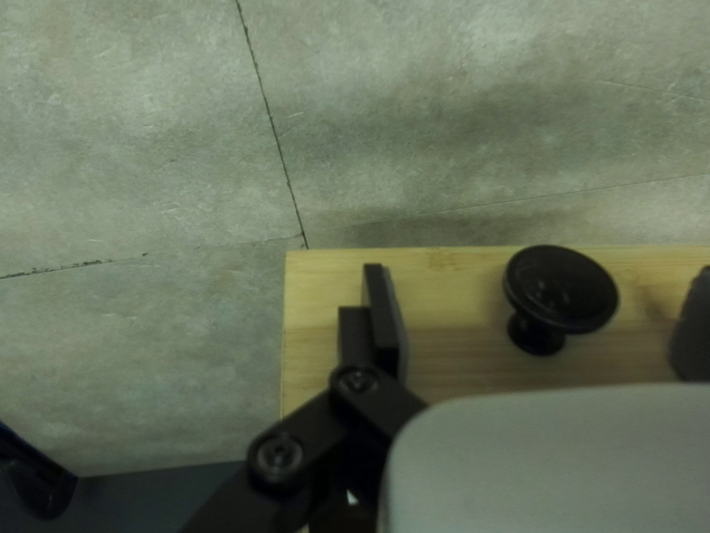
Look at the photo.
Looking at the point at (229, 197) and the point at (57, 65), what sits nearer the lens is the point at (57, 65).
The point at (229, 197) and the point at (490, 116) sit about 13.6 cm from each other.
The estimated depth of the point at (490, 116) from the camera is 25.3 cm.
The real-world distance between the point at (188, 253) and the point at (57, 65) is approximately 12.2 cm.
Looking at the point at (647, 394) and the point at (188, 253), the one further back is the point at (188, 253).
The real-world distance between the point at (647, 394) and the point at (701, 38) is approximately 21.5 cm.
